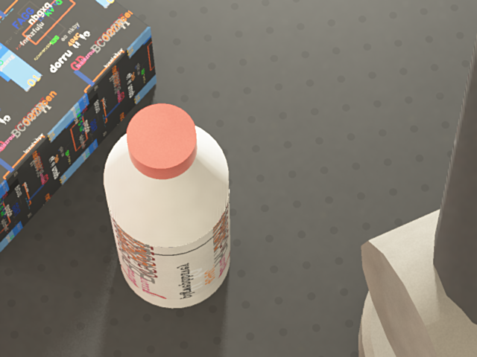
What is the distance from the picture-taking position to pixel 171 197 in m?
0.772

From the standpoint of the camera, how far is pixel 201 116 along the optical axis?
0.929 m

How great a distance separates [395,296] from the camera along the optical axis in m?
0.772

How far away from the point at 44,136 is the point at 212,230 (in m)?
0.102

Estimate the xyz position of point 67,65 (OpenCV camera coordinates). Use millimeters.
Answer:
(-84, -55, 865)

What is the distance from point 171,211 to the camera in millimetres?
777

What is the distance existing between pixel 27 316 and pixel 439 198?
0.219 metres

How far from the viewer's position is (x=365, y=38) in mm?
945

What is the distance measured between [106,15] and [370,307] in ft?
0.636

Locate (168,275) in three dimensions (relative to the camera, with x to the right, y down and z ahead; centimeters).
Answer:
(-3.4, 4.6, 84.1)

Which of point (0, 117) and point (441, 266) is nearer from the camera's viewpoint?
point (441, 266)

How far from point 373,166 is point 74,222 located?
6.21 inches

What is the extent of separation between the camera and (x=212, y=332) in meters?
0.887

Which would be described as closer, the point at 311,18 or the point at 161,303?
the point at 161,303

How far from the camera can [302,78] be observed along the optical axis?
0.937 meters

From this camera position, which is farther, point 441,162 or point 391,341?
point 441,162

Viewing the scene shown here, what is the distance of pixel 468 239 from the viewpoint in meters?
0.679

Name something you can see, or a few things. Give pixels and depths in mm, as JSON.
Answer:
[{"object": "bottle", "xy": [169, 207], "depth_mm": 776}]
